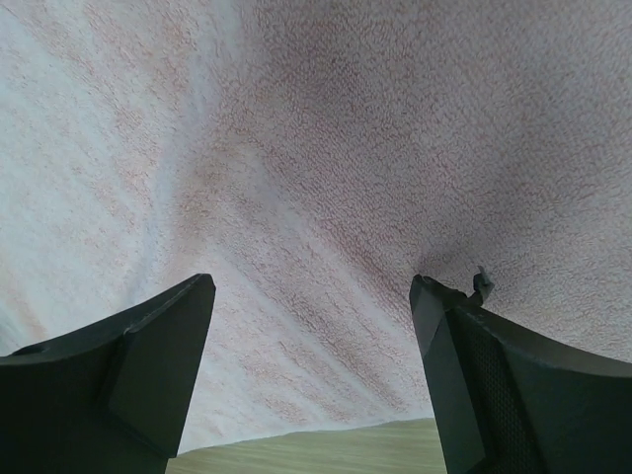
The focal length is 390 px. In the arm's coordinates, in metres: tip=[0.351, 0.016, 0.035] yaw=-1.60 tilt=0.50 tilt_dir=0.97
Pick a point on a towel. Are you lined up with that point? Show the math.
Towel: at (312, 153)
Going straight down, the gripper lands at: (333, 250)
Error right in the picture ~ -0.009 m
Error up in the picture ~ 0.044 m
Picture right, in the arm's axes = (cos(yaw), sin(yaw)) = (cos(-1.60), sin(-1.60)) = (-0.029, -1.000)
Picture up, in the arm's axes = (-sin(yaw), cos(yaw)) = (1.000, -0.029)
Move = error right * picture right + error up * picture up = -0.009 * (-0.029, -1.000) + 0.044 * (1.000, -0.029) = (0.044, 0.008) m
Goal = tip + move = (0.351, 0.016) + (0.044, 0.008) = (0.395, 0.024) m
Length of the move = sqrt(0.044**2 + 0.008**2) = 0.045 m
Lined up (within 0.02 m)? 0.045 >= 0.02, so no
